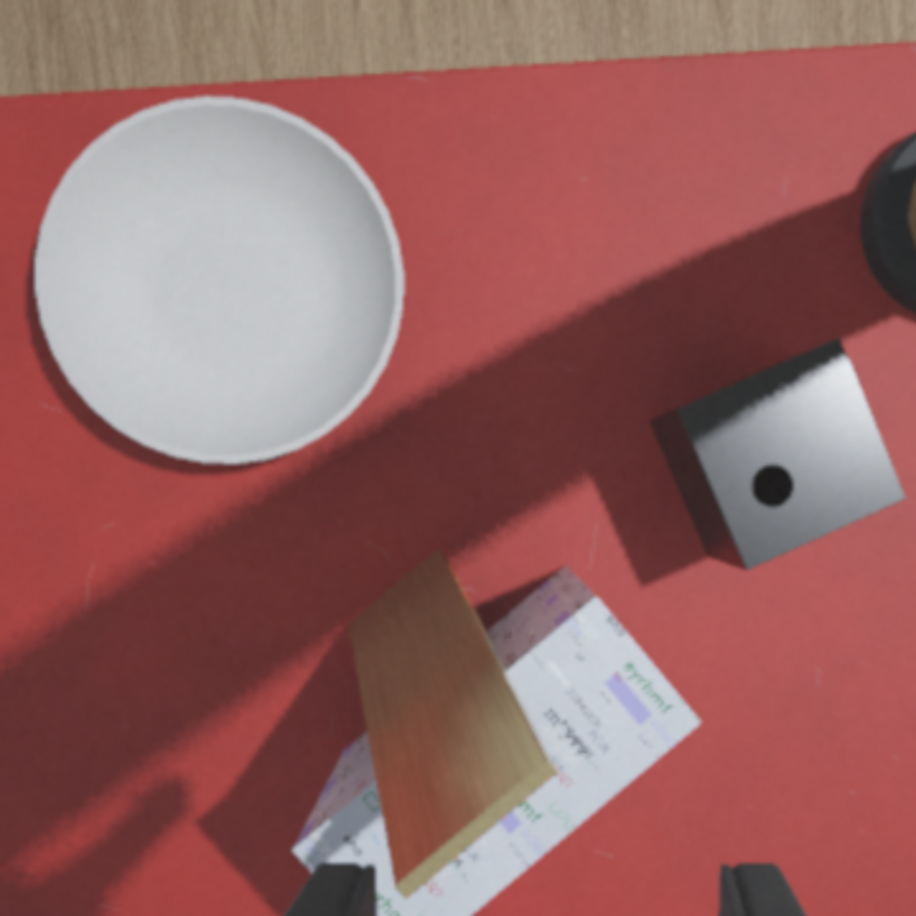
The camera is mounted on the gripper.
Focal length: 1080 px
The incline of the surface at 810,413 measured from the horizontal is 0°.
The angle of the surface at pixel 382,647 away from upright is 16°.
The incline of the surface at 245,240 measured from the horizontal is 0°.
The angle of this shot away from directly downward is 2°.
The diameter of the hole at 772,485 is 1.7 cm.
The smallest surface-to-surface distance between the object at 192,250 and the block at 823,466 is 11.7 cm.
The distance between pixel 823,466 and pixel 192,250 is 28.7 cm.
